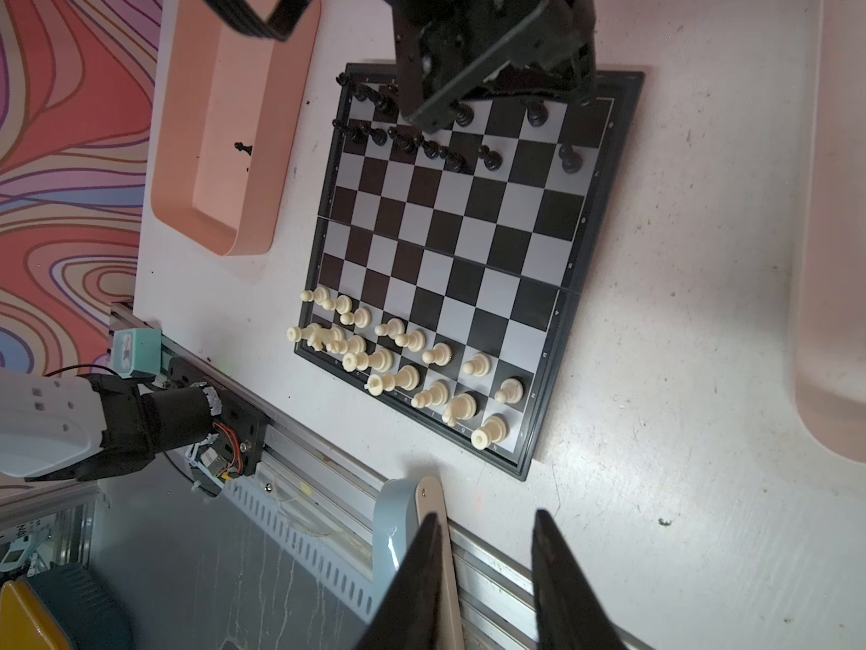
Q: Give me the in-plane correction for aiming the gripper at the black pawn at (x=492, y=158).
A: right 0 in, then up 3 in
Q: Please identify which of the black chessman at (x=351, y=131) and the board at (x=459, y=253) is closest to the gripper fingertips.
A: the board
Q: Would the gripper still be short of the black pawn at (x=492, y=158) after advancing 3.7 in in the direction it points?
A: yes
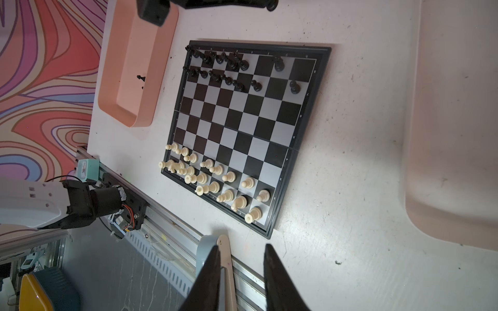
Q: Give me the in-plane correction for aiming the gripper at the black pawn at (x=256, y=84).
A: right 1 in, then up 2 in
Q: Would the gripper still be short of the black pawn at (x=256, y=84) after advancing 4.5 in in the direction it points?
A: yes
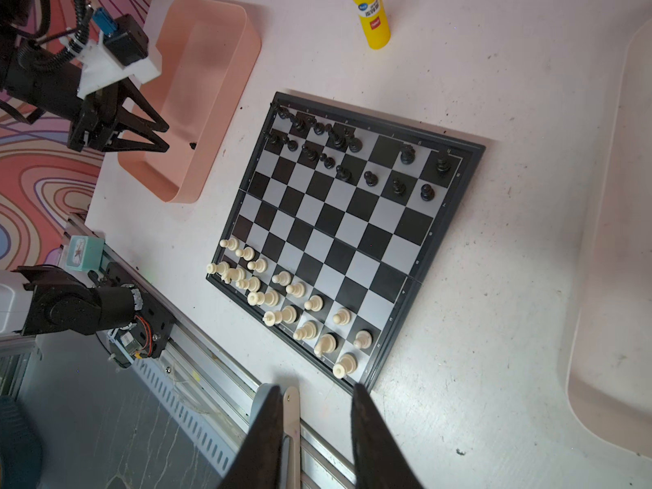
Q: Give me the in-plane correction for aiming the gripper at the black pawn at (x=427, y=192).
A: right 4 in, then up 1 in
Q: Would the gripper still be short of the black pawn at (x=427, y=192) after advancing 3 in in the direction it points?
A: yes
